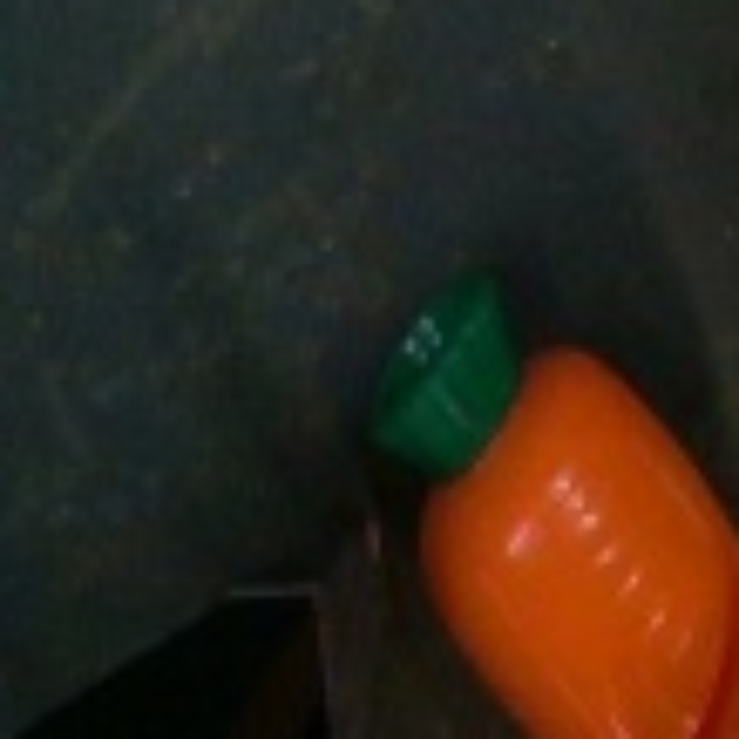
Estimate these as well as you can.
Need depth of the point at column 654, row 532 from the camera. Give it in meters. About 0.127 meters from the camera.
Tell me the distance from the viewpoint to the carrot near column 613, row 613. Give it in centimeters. I'd estimate 12.6 centimeters.
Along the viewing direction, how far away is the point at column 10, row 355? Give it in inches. 5.9 inches from the camera.
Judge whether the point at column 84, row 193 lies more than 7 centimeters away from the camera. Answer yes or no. Yes
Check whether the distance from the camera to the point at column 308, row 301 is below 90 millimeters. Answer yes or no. No
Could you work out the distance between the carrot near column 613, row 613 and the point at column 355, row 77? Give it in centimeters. I'd say 6.3 centimeters.
